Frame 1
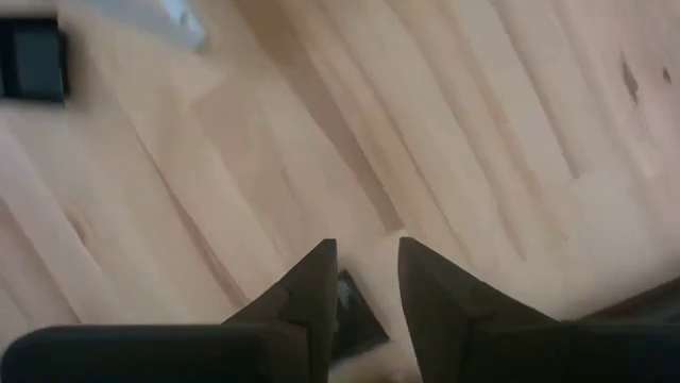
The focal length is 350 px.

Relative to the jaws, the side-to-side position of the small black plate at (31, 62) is 22.6 cm to the left.
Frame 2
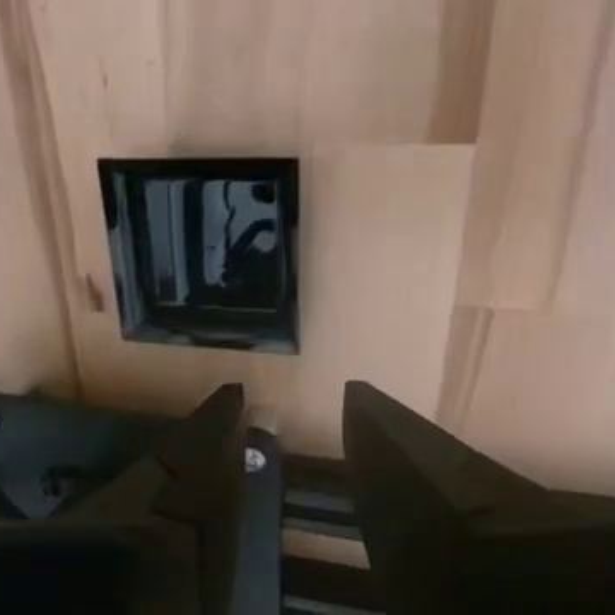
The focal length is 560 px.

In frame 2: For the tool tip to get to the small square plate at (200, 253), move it 2.4 cm to the left, 1.2 cm up and 7.2 cm forward.
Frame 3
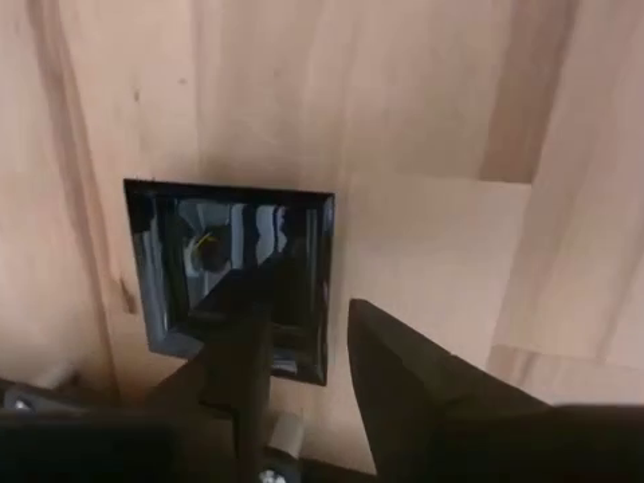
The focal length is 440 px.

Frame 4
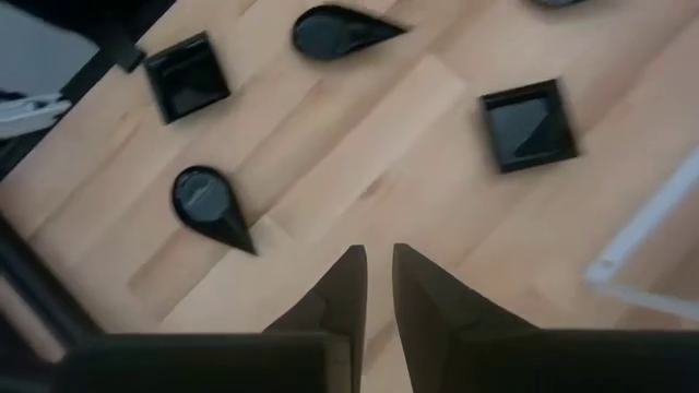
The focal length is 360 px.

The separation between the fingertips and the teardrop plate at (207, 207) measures 19.9 cm.
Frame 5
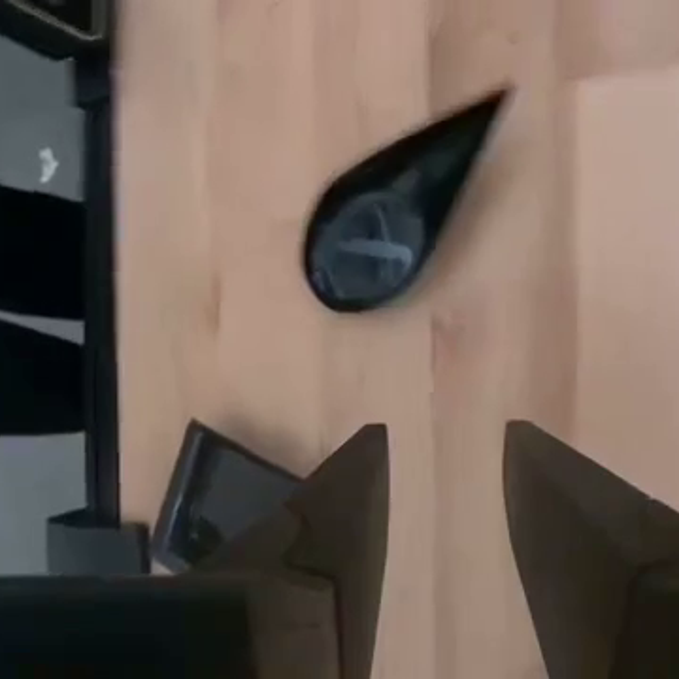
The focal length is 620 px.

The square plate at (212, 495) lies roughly 15.2 cm from the fingertips.
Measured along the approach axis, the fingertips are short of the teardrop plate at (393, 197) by 11.3 cm.
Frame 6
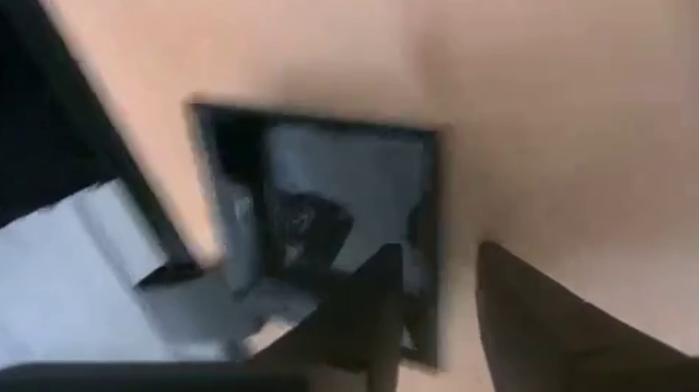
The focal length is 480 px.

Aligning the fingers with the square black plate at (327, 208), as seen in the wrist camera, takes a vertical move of 1.4 cm up.
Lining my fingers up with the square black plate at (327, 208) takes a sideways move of 2.5 cm to the left.
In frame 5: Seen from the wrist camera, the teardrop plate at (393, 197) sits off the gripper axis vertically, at 3.0 cm up.
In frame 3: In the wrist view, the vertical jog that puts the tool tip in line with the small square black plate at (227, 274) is 0.4 cm up.
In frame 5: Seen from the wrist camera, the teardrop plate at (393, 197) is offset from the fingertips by 1.0 cm to the left.
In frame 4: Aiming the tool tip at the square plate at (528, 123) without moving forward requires 12.6 cm to the right and 1.6 cm up.
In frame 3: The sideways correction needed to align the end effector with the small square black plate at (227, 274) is 2.3 cm to the left.
